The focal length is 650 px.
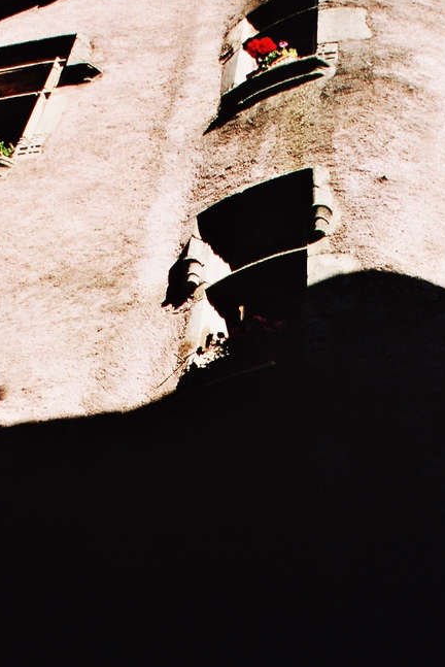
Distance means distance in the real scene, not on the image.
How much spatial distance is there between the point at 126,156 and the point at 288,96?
1.61m

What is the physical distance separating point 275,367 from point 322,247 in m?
0.92

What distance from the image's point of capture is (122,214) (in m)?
5.33

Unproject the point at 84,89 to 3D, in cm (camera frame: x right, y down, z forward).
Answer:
(-157, -279, 738)

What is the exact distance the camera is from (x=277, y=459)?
10.5 ft

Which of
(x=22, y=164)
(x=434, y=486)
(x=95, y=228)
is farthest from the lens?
(x=22, y=164)

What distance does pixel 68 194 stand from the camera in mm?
5784

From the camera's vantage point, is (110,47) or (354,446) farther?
(110,47)

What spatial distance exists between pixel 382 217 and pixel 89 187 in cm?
285

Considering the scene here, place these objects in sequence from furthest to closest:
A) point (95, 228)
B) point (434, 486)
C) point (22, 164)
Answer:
point (22, 164) → point (95, 228) → point (434, 486)

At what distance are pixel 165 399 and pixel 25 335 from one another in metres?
1.40

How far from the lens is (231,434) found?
3453 mm

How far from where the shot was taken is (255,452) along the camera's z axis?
10.8 ft

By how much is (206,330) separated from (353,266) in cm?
106

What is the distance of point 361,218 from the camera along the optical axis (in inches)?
160

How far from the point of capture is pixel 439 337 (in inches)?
136

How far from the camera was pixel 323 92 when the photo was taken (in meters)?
5.13

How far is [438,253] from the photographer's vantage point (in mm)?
3856

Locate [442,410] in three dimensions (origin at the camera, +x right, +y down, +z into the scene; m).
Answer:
(1.07, 0.37, 3.16)

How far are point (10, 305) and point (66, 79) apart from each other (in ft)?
12.5

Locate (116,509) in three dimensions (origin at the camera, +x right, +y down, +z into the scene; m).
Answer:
(-0.54, 0.91, 3.53)

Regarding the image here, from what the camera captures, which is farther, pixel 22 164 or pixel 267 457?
pixel 22 164

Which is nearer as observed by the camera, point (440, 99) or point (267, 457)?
point (267, 457)
